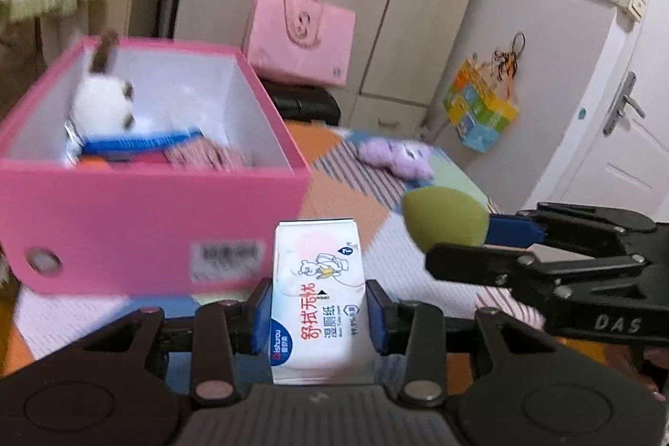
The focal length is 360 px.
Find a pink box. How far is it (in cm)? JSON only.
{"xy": [136, 229], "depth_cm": 18.8}
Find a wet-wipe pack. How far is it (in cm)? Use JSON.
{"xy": [319, 328], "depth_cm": 13.5}
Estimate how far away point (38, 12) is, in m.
0.556
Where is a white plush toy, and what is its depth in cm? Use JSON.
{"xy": [102, 108], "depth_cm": 30.3}
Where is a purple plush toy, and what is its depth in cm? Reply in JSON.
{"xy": [406, 160], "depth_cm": 46.0}
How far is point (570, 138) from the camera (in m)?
0.806
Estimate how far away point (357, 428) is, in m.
0.049
